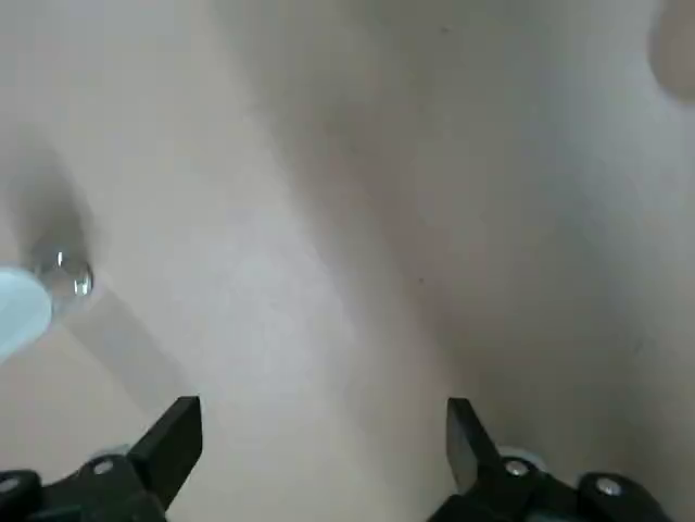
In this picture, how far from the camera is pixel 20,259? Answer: 39.4 centimetres.
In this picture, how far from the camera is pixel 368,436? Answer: 47.4 centimetres.
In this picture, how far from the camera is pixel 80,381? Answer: 43.1 centimetres.
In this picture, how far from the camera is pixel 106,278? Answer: 40.6 centimetres.
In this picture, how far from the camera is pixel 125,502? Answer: 8.2 centimetres.
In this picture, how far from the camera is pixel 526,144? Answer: 40.3 centimetres.
